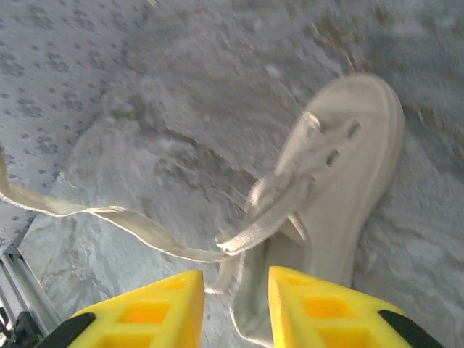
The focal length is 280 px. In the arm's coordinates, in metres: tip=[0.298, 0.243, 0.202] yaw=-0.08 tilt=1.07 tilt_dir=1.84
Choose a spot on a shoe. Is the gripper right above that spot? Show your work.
Shoe: pixel (334, 170)
Spot straight below the gripper: (356, 312)
Error right in the picture ~ 0.019 m (measured in the arm's xy plane; from this camera angle, the point appears left of the landing spot)
Error up in the picture ~ 0.093 m
Picture right, in the arm's axes = (cos(yaw), sin(yaw)) = (cos(-0.08), sin(-0.08)) = (0.997, -0.080)
Picture up, in the arm's axes = (-sin(yaw), cos(yaw)) = (0.080, 0.997)
Move = error right * picture right + error up * picture up = 0.019 * (0.997, -0.080) + 0.093 * (0.080, 0.997) = (0.026, 0.091) m
New position = tip + move = (0.298, 0.243) + (0.026, 0.091) = (0.324, 0.334) m
Distance to move = sqrt(0.026**2 + 0.091**2) = 0.095 m
Lined up (within 0.02 m)? 0.095 >= 0.02, so no
